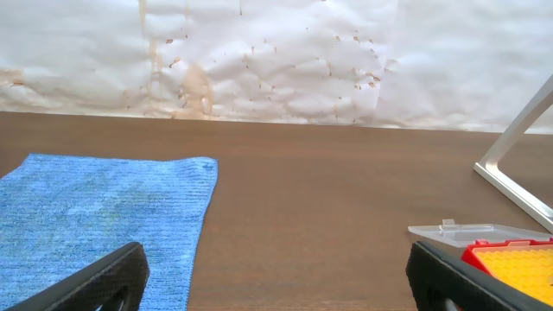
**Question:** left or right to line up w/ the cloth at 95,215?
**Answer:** Left.

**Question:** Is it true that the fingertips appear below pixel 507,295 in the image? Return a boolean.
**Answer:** False.

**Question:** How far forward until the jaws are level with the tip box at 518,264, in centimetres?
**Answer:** About 12.2 centimetres.

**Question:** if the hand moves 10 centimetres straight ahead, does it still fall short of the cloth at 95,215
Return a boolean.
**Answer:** True

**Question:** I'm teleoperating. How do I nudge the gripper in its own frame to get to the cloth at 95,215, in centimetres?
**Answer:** 22.9 centimetres left / 14.4 centimetres down / 18.9 centimetres forward.

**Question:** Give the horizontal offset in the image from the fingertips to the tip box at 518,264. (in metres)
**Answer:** 0.213 metres right.

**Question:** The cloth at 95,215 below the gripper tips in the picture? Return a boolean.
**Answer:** False.

